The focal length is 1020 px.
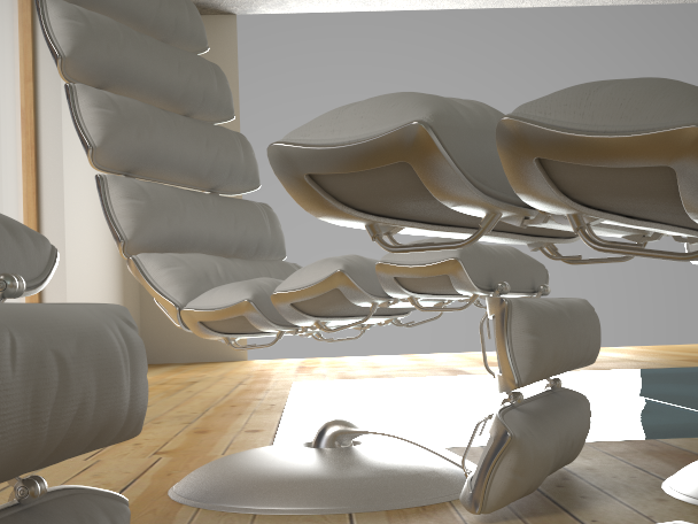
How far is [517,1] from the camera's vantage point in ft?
23.6

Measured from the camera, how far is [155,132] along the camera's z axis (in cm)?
172

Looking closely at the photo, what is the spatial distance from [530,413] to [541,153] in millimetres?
963

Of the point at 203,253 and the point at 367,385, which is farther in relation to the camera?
the point at 367,385

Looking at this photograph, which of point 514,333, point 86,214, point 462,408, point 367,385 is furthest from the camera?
point 86,214

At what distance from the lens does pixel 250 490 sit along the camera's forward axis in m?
1.52

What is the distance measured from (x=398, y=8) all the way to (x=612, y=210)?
681 centimetres

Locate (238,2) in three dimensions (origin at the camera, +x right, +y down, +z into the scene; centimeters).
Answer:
(-76, -177, 699)

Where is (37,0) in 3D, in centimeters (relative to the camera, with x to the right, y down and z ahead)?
(-50, -42, 165)

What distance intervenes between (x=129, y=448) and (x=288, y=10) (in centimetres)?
538

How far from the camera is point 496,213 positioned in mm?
696

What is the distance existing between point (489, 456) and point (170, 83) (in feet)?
3.15

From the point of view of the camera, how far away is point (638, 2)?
7.32m

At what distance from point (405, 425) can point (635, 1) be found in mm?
5568

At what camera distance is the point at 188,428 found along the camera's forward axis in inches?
107

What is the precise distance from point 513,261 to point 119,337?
0.95 meters

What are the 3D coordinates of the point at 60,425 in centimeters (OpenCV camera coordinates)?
(-20, 11, 69)

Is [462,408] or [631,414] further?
[462,408]

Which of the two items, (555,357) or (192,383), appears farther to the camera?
(192,383)

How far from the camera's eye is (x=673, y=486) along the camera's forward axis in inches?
60.1

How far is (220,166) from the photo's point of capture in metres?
1.94

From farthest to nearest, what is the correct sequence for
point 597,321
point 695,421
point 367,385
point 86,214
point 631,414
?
point 86,214 > point 367,385 > point 631,414 > point 695,421 > point 597,321

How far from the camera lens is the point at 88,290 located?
5523 mm
